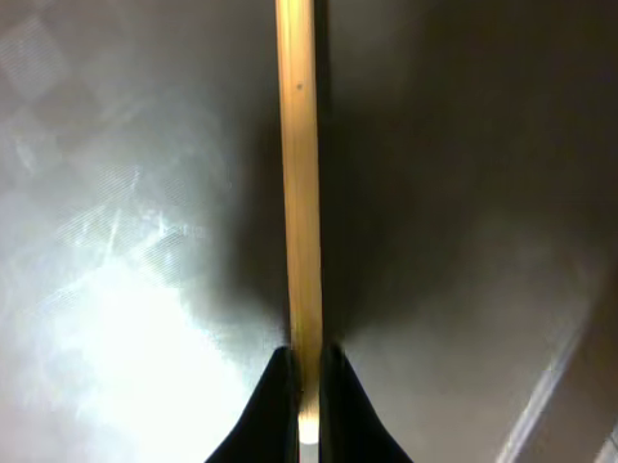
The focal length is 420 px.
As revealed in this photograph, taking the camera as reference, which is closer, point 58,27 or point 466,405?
point 58,27

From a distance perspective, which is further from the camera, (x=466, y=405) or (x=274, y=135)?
(x=466, y=405)

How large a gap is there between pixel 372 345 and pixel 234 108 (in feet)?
0.216

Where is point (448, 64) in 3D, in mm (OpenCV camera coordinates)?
(29, -35, 87)

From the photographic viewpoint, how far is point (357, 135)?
9.0cm

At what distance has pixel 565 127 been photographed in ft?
0.303

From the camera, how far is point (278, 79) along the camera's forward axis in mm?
86

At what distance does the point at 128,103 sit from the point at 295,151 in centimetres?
3.6

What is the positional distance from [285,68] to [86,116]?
43 mm

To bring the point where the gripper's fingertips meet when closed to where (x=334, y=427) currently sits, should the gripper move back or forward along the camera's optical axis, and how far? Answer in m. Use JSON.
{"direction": "back", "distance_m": 0.027}

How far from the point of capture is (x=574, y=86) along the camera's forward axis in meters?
0.090

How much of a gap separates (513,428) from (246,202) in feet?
0.317

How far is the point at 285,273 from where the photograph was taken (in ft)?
0.324

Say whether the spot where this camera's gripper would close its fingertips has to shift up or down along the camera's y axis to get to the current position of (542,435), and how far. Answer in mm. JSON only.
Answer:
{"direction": "down", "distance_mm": 23}

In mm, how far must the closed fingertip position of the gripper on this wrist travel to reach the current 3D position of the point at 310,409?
7

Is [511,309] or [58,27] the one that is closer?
[58,27]

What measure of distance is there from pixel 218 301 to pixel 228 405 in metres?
0.030

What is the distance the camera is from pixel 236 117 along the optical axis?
88 mm

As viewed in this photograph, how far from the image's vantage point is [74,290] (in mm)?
97

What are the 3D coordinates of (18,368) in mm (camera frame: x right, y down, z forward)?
(-73, 34, 102)

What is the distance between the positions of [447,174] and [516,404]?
0.068 meters

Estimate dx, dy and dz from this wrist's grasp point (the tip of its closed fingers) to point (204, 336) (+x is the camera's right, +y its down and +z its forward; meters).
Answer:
(-0.024, -0.009, 0.008)

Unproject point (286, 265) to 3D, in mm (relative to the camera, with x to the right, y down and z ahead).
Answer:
(-5, 8, 98)

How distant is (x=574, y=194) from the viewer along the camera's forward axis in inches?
3.81

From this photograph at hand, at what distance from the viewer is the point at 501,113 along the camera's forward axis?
9.1 centimetres
